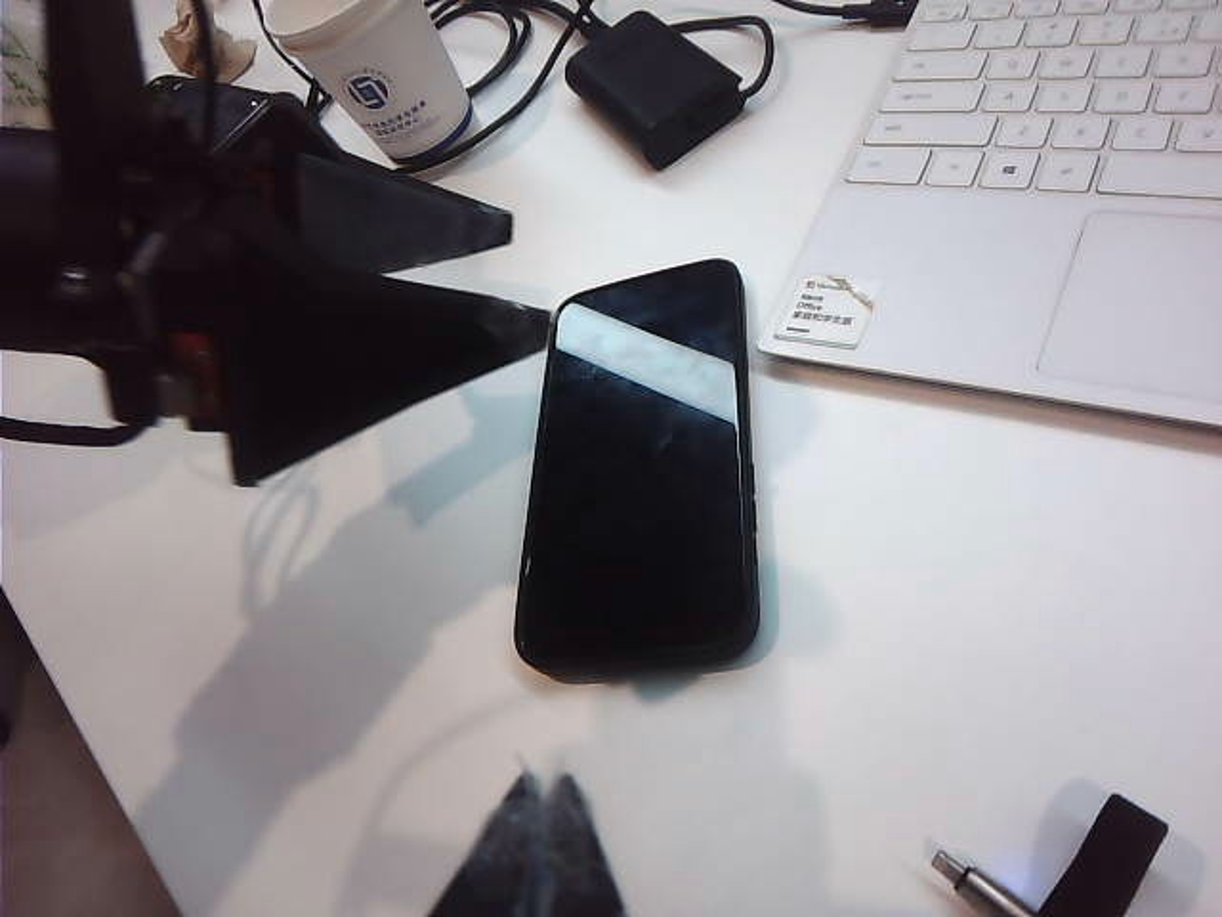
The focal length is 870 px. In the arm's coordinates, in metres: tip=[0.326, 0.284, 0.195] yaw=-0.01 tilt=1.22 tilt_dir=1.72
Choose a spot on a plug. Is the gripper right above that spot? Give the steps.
Plug: at (974, 885)
Where the gripper would land: below the image
Error right in the image ≈ 0.033 m
Error up in the image ≈ 0.014 m
Image right, in the arm's axes = (cos(yaw), sin(yaw)) = (cos(-0.01), sin(-0.01)) = (1.000, -0.010)
Image up, in the arm's axes = (-sin(yaw), cos(yaw)) = (0.010, 1.000)
Move = error right × image right + error up × image up = 0.033 × (1.000, -0.010) + 0.014 × (0.010, 1.000) = (0.033, 0.014) m
Goal = tip + move = (0.326, 0.284) + (0.033, 0.014) = (0.359, 0.298) m
Length of the move = √(0.033² + 0.014²) = 0.036 m
Lined up (within 0.02 m)? 0.036 ≥ 0.02, so no
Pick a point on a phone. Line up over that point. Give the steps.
Phone: at (640, 469)
Where the gripper would land: below the image
Error right in the image ≈ -0.047 m
Error up in the image ≈ 0.148 m
Image right, in the arm's axes = (cos(yaw), sin(yaw)) = (cos(-0.01), sin(-0.01)) = (1.000, -0.010)
Image up, in the arm's axes = (-sin(yaw), cos(yaw)) = (0.010, 1.000)
Move = error right × image right + error up × image up = -0.047 × (1.000, -0.010) + 0.148 × (0.010, 1.000) = (-0.046, 0.148) m
Goal = tip + move = (0.326, 0.284) + (-0.046, 0.148) = (0.280, 0.432) m
Length of the move = √((-0.046)² + 0.148²) = 0.155 m
Lined up before moving (within 0.02 m)? 0.155 ≥ 0.02, so no
